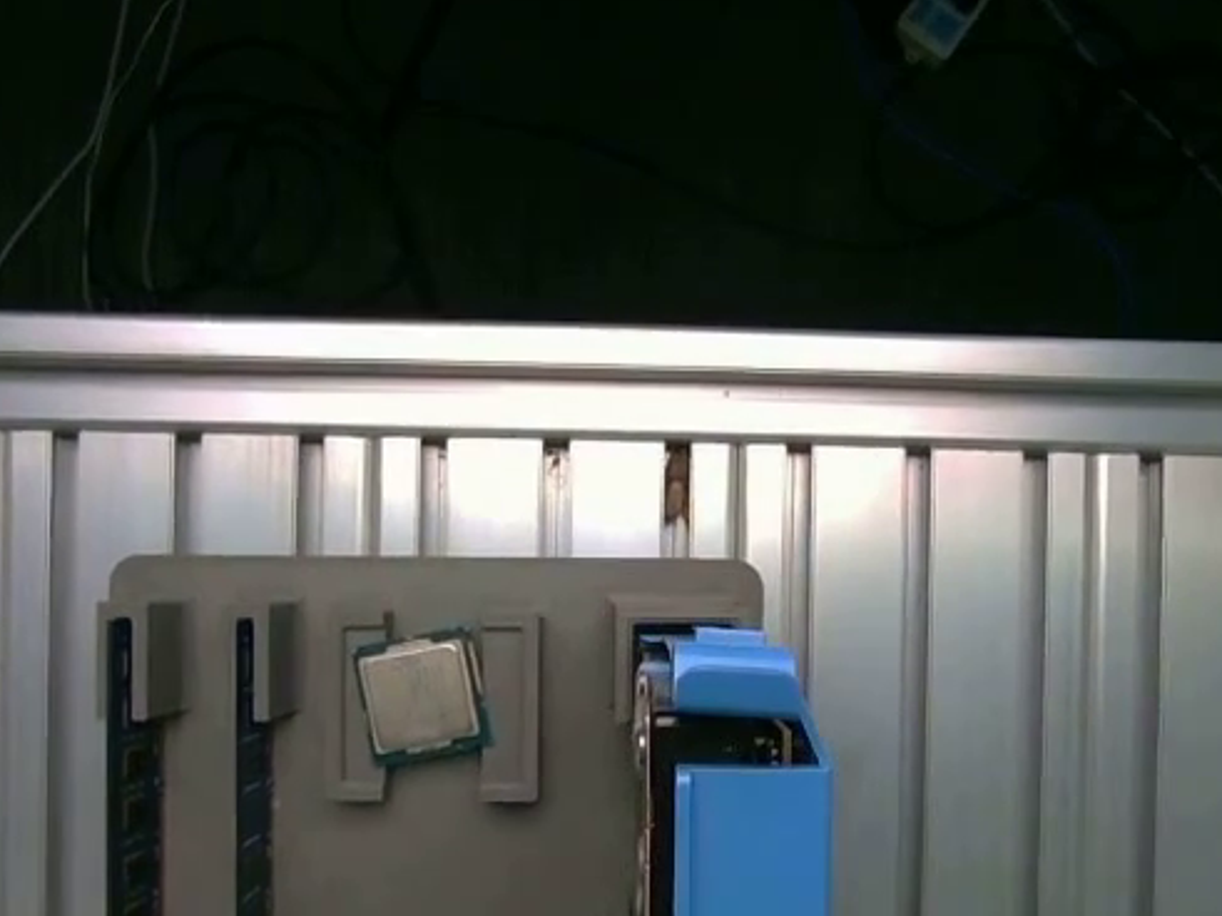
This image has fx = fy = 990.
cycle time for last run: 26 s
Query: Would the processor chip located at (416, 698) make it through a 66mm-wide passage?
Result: yes
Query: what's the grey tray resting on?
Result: It's on a silver metal surface with parallel grooves.
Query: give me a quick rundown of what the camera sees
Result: A grey tray holds a processor chip sitting slightly rotated between two raised guides, with two thin circuit boards standing in slots to its left. On the right is a blue plastic holder with a dark electronic part in it. Behind the slotted metal surface it's dark, with some loose cables visible.
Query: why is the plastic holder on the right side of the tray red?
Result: It's blue, not red.
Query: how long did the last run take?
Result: 26 s
